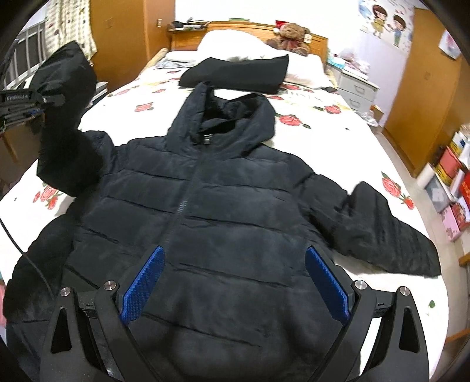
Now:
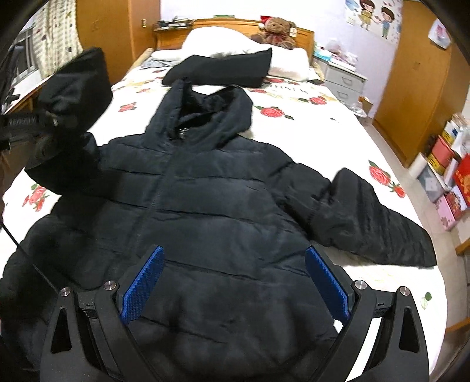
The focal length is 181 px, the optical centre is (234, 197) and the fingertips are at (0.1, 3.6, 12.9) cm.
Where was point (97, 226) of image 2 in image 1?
[121, 230]
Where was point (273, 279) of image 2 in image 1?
[302, 286]
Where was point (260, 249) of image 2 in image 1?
[288, 258]
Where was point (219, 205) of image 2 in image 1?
[248, 214]
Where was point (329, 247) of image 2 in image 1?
[347, 256]
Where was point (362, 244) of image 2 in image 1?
[377, 255]
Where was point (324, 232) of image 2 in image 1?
[345, 243]
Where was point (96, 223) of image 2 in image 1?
[120, 228]
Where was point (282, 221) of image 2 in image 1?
[308, 231]
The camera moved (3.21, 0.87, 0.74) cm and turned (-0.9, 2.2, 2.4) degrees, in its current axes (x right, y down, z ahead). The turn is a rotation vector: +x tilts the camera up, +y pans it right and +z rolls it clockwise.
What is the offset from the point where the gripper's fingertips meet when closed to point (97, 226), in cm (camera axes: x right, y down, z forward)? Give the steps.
Match in image 1: (121, 230)
Lens distortion: too large to triangulate
Depth by eye: about 21.1 cm
Right of the camera: about -20.4 cm
Down from the camera: about 4.3 cm
From the fingertips = (right, down, depth) - fingertips = (-20.4, 4.3, 21.1) - (0.1, 3.6, 12.9) = (-20.5, 0.7, 8.2) cm
Is that point where the fingertips would close? no
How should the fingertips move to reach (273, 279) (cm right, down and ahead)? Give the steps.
Match in image 1: (302, 286)
Lens distortion: too large to triangulate
Depth by eye: about 17.4 cm
Right of the camera: about 4.2 cm
Down from the camera: about 8.7 cm
From the fingertips = (right, down, depth) - fingertips = (4.2, 8.7, 17.4) - (0.1, 3.6, 12.9) = (4.1, 5.1, 4.5) cm
Is that point where the fingertips would close? no
